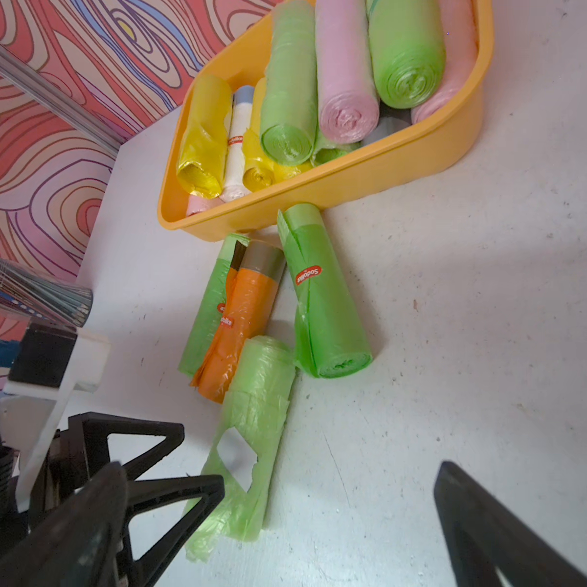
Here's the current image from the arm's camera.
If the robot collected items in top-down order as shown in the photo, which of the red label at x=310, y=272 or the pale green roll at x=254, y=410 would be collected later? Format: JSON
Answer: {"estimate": "the pale green roll"}
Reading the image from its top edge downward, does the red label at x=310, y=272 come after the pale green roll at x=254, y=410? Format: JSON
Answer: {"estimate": "no"}
